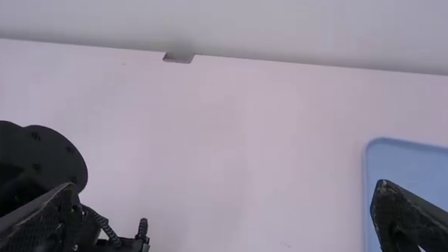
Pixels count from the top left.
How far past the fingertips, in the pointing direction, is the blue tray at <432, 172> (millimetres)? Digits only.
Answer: 247
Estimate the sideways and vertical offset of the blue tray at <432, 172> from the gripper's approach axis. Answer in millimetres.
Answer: right: 285, down: 209
